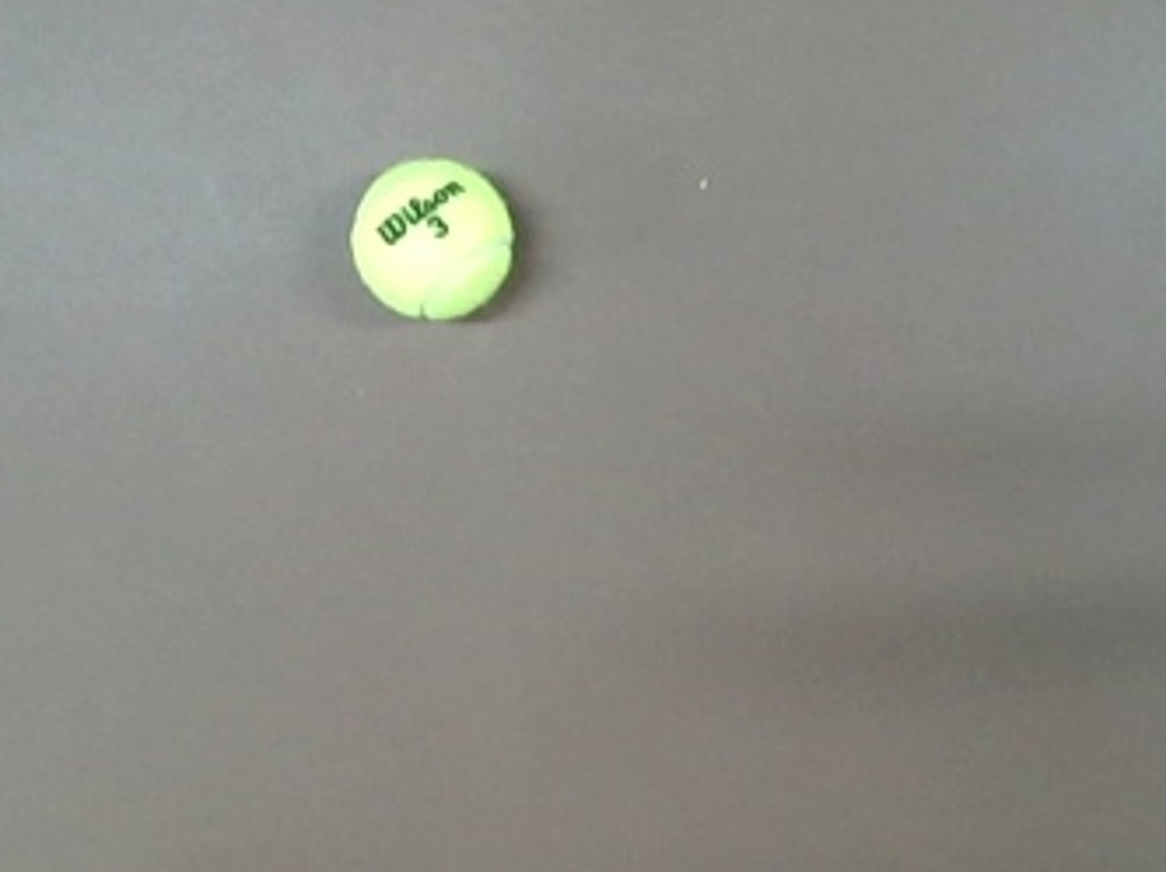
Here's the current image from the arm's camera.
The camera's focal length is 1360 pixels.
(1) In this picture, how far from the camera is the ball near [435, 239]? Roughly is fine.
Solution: Estimated at 558 mm.
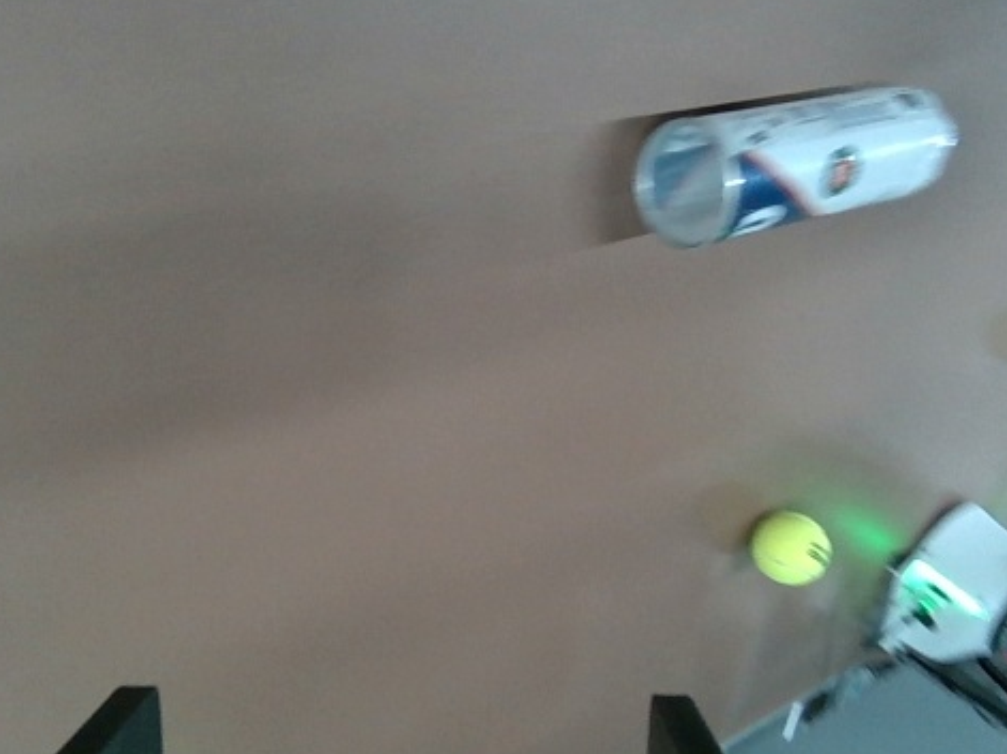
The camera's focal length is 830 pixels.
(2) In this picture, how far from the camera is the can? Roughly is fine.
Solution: Estimated at 468 mm.
